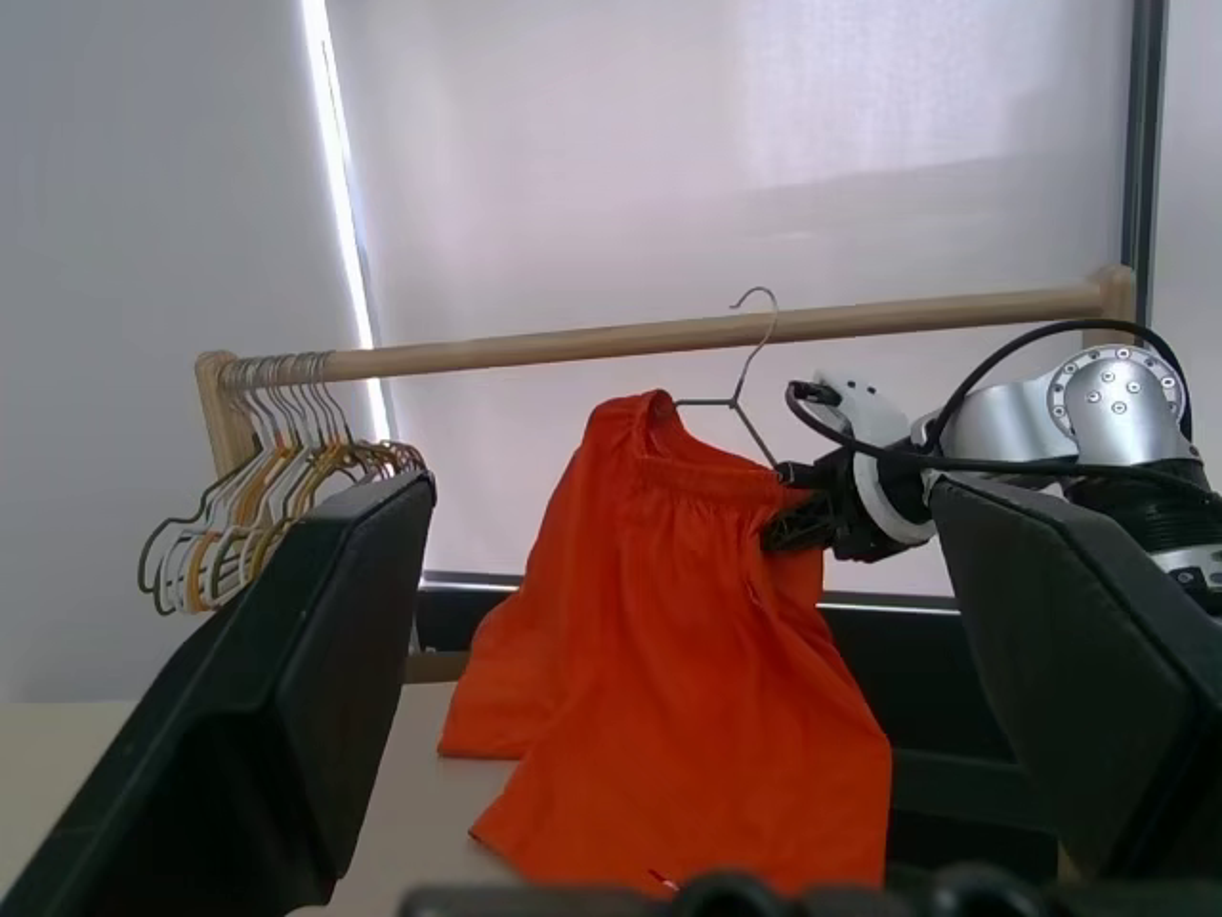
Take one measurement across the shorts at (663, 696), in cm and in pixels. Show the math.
Actual size ~ 37.8 cm
Opposite edges: (659, 390), (666, 881)
Apparent size = sqrt((666 - 659)**2 + (881 - 390)**2) = 491 px
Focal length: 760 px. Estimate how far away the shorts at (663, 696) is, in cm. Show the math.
Depth = focal length * actual size / apparent size = 760 * 37.8 / 491 = 58.5 cm
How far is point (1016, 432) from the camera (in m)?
0.361
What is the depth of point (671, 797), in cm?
54.5
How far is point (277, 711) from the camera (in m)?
0.061
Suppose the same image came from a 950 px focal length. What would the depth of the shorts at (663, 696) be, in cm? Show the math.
Depth = focal length * actual size / apparent size = 950 * 37.8 / 491 = 73.1 cm
